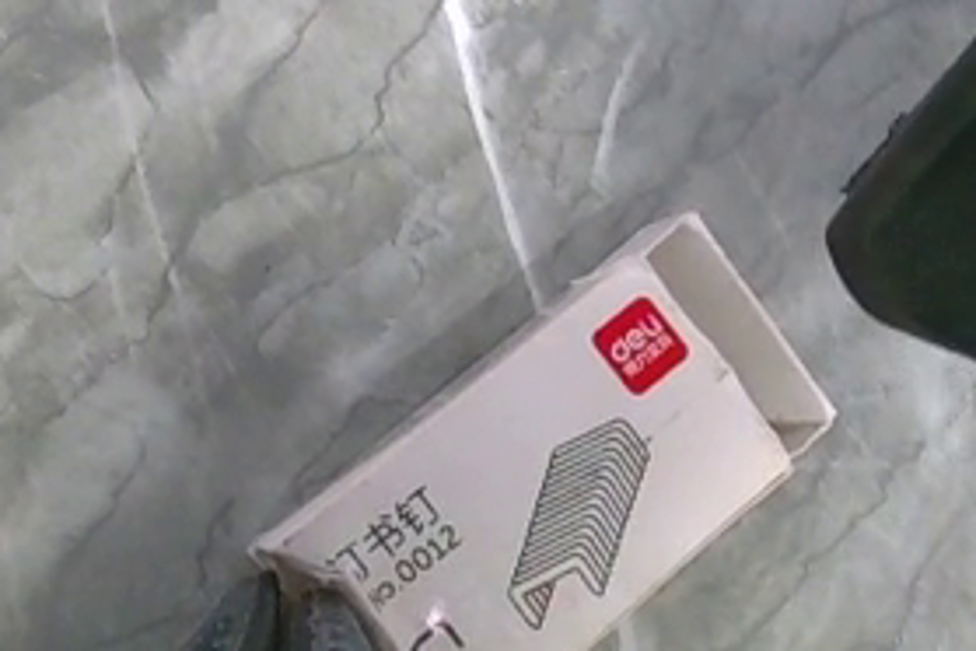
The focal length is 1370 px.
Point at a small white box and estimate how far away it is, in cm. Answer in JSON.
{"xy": [564, 477], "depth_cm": 14.6}
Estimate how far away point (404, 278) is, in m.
0.159
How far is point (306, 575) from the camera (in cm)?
13.9
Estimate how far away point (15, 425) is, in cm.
14.6
